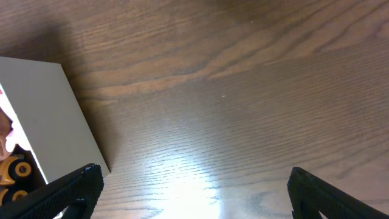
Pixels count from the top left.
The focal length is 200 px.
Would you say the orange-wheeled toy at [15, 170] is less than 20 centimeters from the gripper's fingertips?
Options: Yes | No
No
